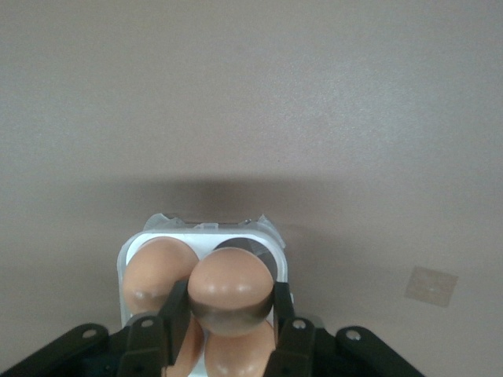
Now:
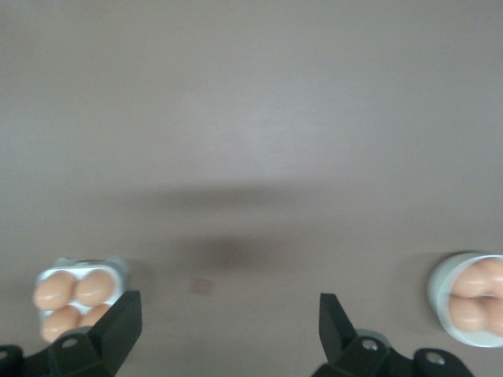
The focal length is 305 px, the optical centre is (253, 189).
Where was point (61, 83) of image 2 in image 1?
out of view
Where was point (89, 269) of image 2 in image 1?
[224, 238]
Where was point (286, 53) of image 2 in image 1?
out of view
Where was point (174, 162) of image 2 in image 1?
[397, 24]
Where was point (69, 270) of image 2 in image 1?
[184, 237]
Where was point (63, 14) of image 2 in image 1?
out of view
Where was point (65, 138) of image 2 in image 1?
out of view
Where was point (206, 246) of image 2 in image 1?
[448, 203]
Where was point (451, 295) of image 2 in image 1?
out of view
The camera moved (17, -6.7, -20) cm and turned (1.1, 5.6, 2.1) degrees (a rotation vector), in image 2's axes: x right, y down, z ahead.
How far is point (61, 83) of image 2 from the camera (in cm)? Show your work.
Match in image 1: out of view, so can't triangulate
Depth by eye ≈ 38.7 cm
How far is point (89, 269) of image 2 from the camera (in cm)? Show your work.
Match in image 1: (224, 238)
Lens distortion: small
Without the rotation = (224, 238) rotated by (-1.1, -5.6, -2.1) degrees = (195, 246)
Shift in x = 195 - 89 = 106 px
Pixels from centre = 195 - 253 = -58 px
Depth = (focal length × move right - pixels from centre × move ahead) / shift = (305 × 17 - (-58) × (-20)) / 106 = (5185 - 1160) / 106 = 4025 / 106 = 38.0 cm
